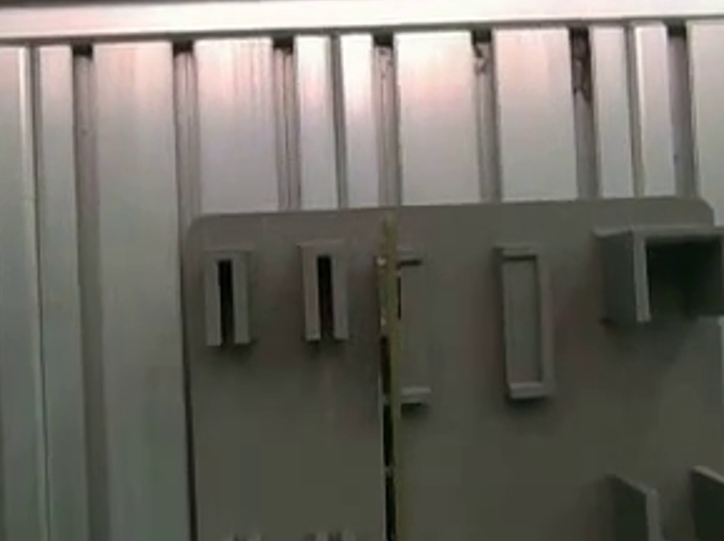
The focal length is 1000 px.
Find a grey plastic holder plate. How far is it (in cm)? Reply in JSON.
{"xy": [559, 371], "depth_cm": 38.6}
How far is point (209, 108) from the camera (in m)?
0.394
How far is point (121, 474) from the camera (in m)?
0.386
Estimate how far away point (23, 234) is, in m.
0.389
